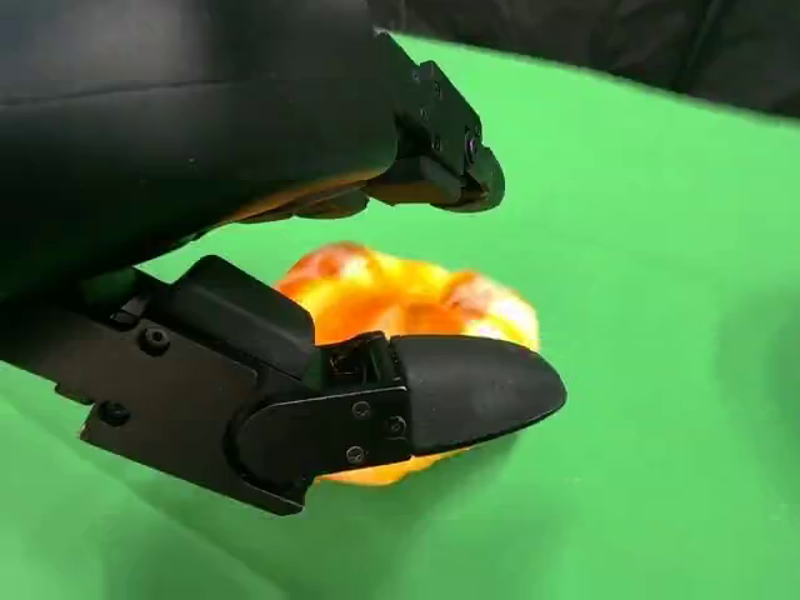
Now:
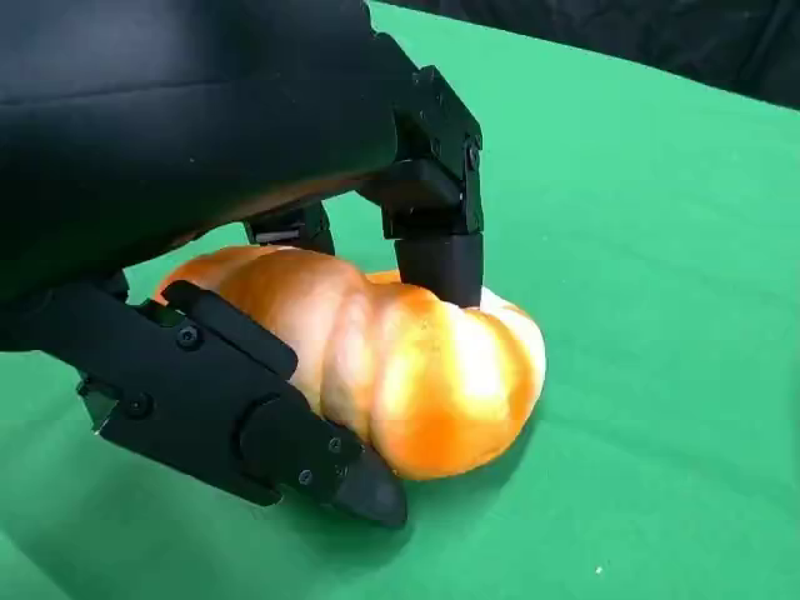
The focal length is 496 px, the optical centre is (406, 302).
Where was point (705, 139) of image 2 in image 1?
[646, 141]
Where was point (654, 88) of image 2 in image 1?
[601, 97]
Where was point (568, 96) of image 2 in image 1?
[527, 109]
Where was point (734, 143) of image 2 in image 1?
[670, 143]
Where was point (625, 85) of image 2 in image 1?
[576, 96]
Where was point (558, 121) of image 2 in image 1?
[520, 133]
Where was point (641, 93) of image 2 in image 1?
[590, 102]
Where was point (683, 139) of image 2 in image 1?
[627, 142]
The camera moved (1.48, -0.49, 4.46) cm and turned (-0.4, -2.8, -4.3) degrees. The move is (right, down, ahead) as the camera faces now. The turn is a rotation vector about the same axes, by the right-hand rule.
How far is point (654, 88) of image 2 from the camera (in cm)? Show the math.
In image 1: (601, 97)
Lens distortion: small
Corrected for the turn = (601, 97) rotated by (0.4, 2.8, 4.3) degrees = (646, 105)
Parallax in y = 105 - 88 = 17 px
Pixels from centre = 105 - 302 = -197 px
Depth = (focal length * move down - pixels from centre * move ahead) / parallax = (496 * (-0.49) - (-197) * 4.46) / 17 = (-243.04 - (-878.62)) / 17 = 635.58 / 17 = 37.4 cm
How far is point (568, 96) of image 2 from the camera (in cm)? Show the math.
In image 1: (527, 109)
Lens distortion: small
Corrected for the turn = (527, 109) rotated by (0.4, 2.8, 4.3) degrees = (568, 113)
Parallax in y = 113 - 96 = 17 px
Pixels from centre = 113 - 302 = -189 px
Depth = (focal length * move down - pixels from centre * move ahead) / parallax = (496 * (-0.49) - (-189) * 4.46) / 17 = (-243.04 - (-842.94)) / 17 = 599.9 / 17 = 35.3 cm
